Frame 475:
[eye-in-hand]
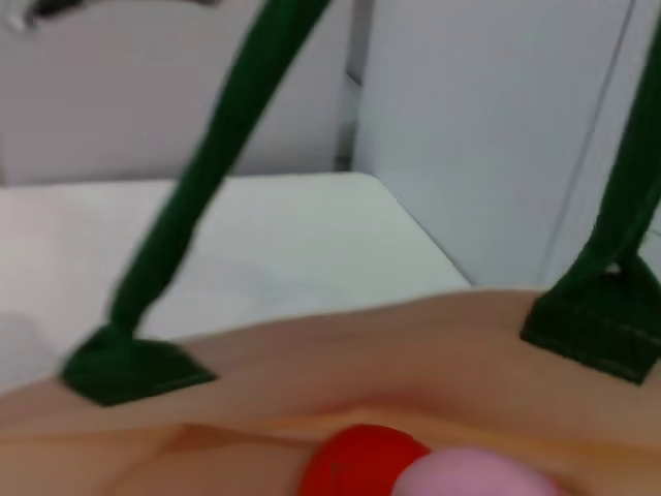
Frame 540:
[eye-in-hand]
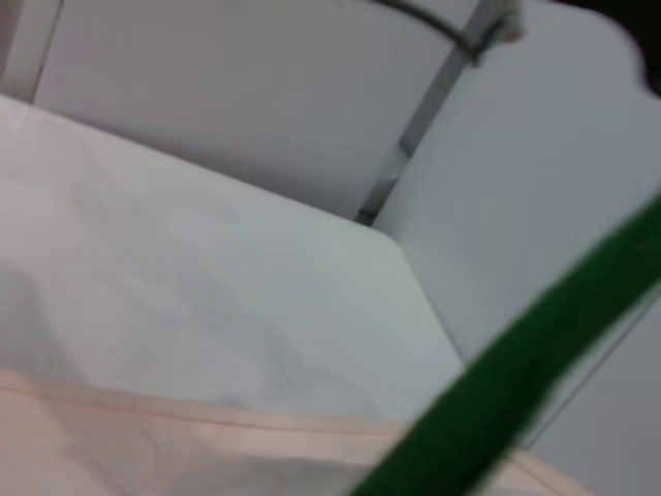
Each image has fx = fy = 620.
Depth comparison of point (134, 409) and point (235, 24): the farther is point (235, 24).
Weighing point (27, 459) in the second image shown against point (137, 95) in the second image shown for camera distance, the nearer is point (27, 459) in the second image shown.
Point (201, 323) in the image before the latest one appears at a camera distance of 51 cm.
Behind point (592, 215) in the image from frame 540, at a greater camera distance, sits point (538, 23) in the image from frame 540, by 13 cm.
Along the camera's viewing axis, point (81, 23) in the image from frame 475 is 62 cm out.
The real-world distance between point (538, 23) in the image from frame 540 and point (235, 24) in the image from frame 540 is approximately 30 cm.
